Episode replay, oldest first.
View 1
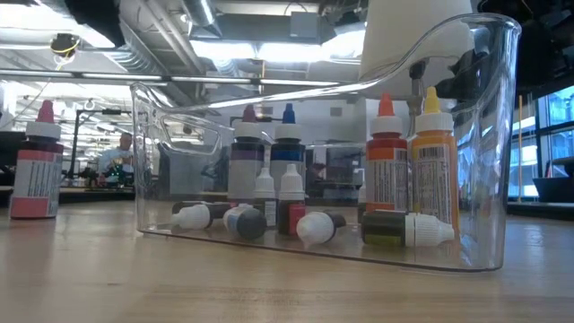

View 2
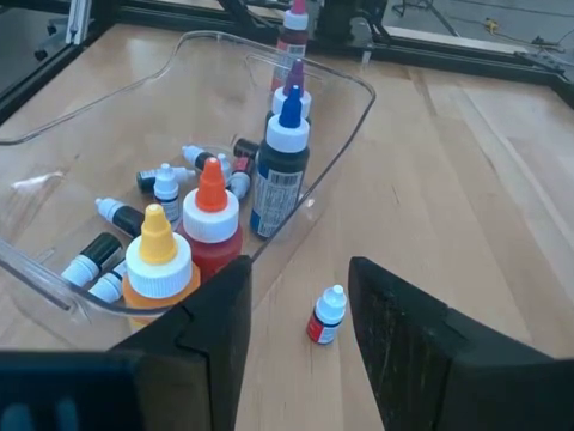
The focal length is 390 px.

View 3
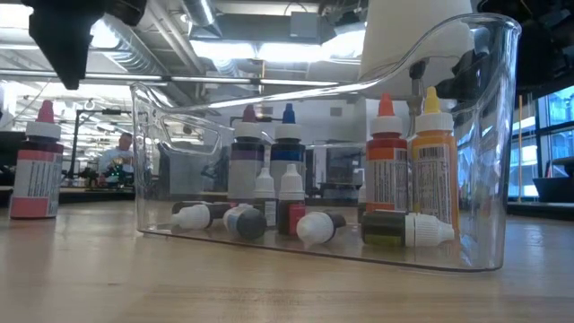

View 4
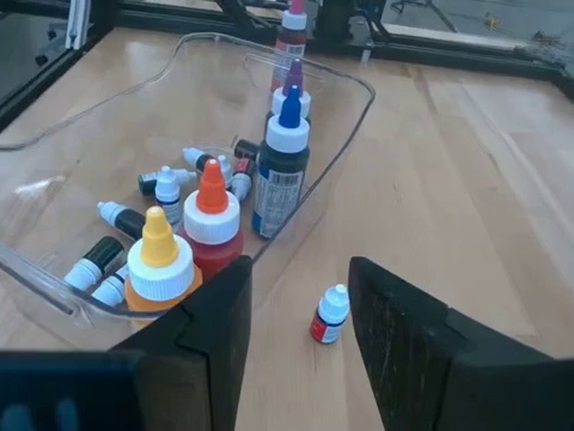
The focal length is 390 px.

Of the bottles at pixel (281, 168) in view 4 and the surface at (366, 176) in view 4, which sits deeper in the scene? From the camera's viewpoint, the farther of the bottles at pixel (281, 168) in view 4 and the surface at (366, 176) in view 4 is the surface at (366, 176) in view 4.
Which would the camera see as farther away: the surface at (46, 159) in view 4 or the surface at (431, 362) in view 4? Of the surface at (46, 159) in view 4 and the surface at (431, 362) in view 4, the one farther from the camera is the surface at (46, 159) in view 4.
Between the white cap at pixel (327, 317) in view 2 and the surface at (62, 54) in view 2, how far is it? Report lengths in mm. The distance of the surface at (62, 54) in view 2 from the white cap at pixel (327, 317) in view 2 is about 483 mm.
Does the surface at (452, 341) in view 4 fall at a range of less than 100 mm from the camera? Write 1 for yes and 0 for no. 1
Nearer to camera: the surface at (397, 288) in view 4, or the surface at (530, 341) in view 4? Of the surface at (530, 341) in view 4 and the surface at (397, 288) in view 4, the one nearer the lens is the surface at (397, 288) in view 4.
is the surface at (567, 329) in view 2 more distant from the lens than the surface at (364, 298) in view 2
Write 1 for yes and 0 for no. 1
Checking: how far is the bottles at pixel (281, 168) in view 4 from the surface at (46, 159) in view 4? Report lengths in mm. The real-world distance between the bottles at pixel (281, 168) in view 4 and the surface at (46, 159) in view 4 is approximately 199 mm.
